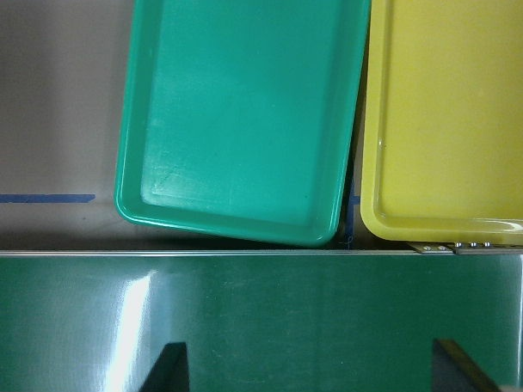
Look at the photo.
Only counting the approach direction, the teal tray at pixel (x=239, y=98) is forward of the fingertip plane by 31.5 cm.
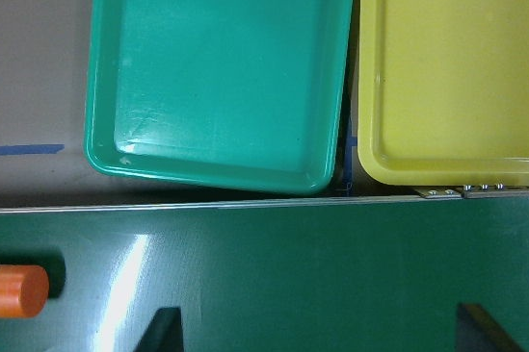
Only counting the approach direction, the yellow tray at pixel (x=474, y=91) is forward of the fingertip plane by 30.6 cm.
